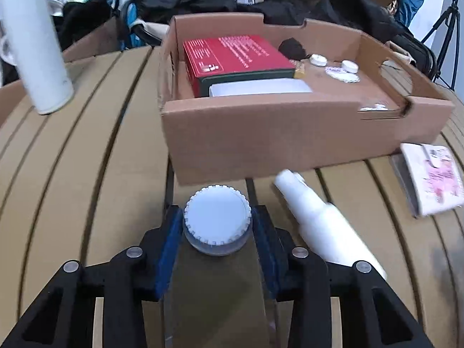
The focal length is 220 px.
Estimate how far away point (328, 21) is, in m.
0.345
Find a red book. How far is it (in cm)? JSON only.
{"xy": [222, 59], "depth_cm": 20.6}
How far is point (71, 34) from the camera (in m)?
0.381
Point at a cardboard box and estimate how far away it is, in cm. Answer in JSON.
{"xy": [225, 138], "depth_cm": 12.0}
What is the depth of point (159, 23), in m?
0.411
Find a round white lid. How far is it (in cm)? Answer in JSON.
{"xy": [217, 213], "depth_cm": 11.0}
